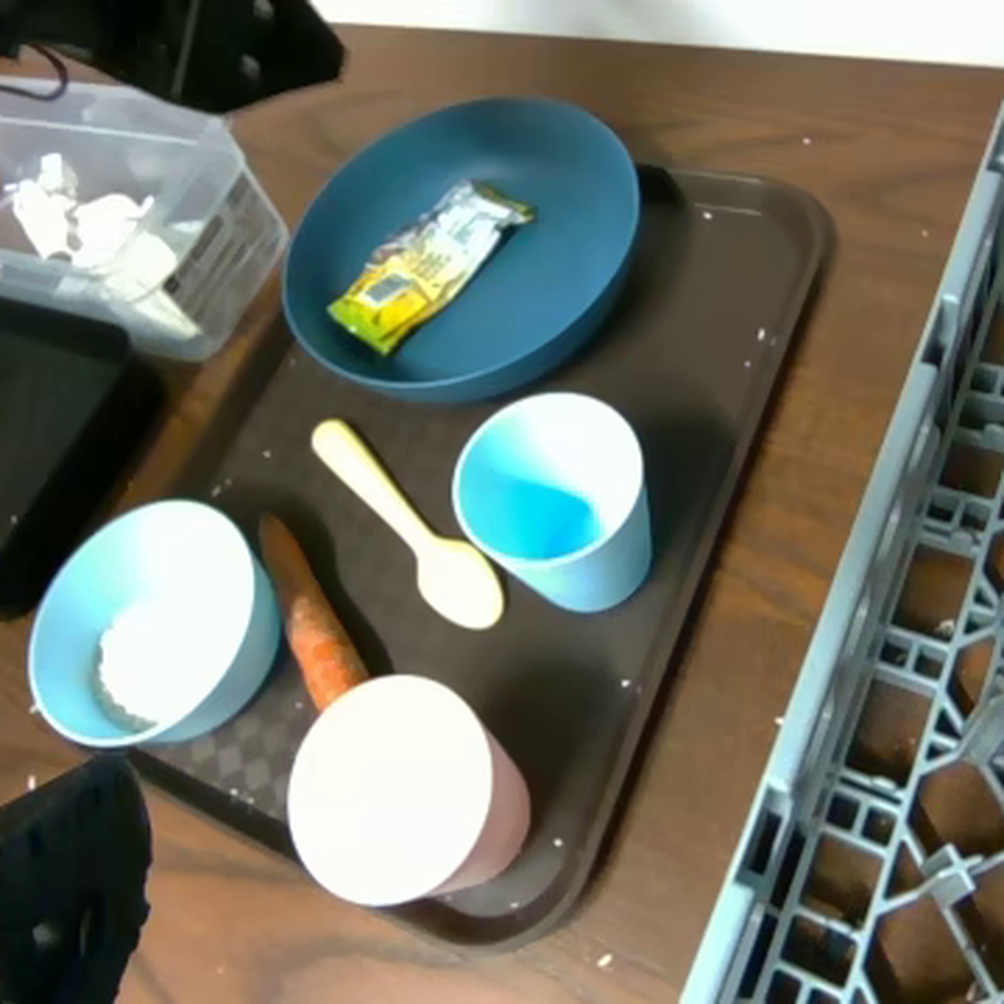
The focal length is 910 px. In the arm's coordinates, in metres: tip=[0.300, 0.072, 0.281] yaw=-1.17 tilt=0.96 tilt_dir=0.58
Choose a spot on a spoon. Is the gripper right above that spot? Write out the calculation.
Spoon: pixel (455, 575)
Spot straight below the gripper: (750, 941)
Offset right in the picture ≈ -0.133 m
Offset up in the picture ≈ 0.164 m
Picture right, in the arm's axes = (cos(yaw), sin(yaw)) = (cos(-1.17), sin(-1.17)) = (0.390, -0.921)
Picture up, in the arm's axes = (-sin(yaw), cos(yaw)) = (0.921, 0.390)
Move = offset right × picture right + offset up × picture up = -0.133 × (0.390, -0.921) + 0.164 × (0.921, 0.390) = (0.099, 0.186) m
Target = tip + move = (0.300, 0.072) + (0.099, 0.186) = (0.399, 0.258) m
Length of the move = √(0.099² + 0.186²) = 0.211 m
Lined up (within 0.02 m)? 0.211 ≥ 0.02, so no
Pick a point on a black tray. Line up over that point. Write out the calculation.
Black tray: pixel (561, 673)
Spot straight below the gripper: (750, 941)
Offset right in the picture ≈ -0.081 m
Offset up in the picture ≈ 0.114 m
Picture right, in the arm's axes = (cos(yaw), sin(yaw)) = (cos(-1.17), sin(-1.17)) = (0.390, -0.921)
Picture up, in the arm's axes = (-sin(yaw), cos(yaw)) = (0.921, 0.390)
Move = offset right × picture right + offset up × picture up = -0.081 × (0.390, -0.921) + 0.114 × (0.921, 0.390) = (0.073, 0.119) m
Target = tip + move = (0.300, 0.072) + (0.073, 0.119) = (0.373, 0.191) m
Length of the move = √(0.073² + 0.119²) = 0.140 m
Already lined up (within 0.02 m)? 0.140 ≥ 0.02, so no
